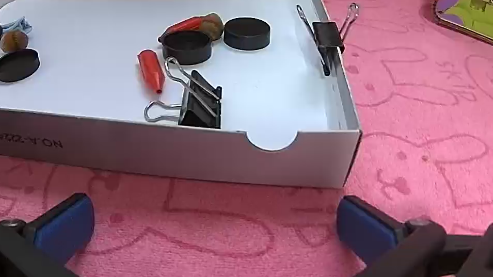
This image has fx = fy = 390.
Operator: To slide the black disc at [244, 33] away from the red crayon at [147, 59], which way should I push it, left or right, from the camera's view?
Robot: right
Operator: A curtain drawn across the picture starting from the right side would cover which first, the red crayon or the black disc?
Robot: the black disc
